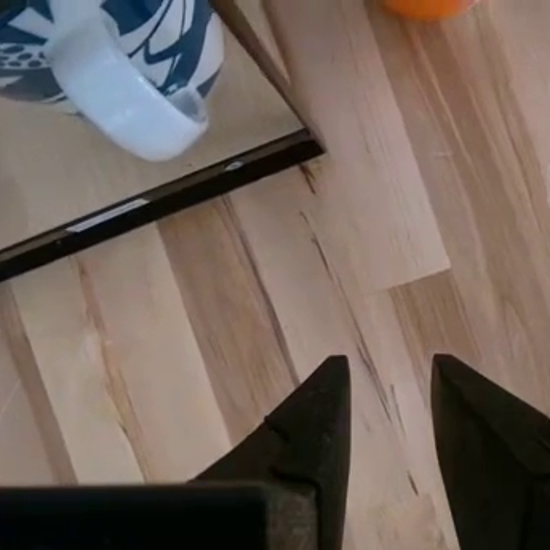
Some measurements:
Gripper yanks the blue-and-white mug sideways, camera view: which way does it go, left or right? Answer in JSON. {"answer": "right"}
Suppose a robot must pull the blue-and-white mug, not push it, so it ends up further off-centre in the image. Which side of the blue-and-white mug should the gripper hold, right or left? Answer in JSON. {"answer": "left"}
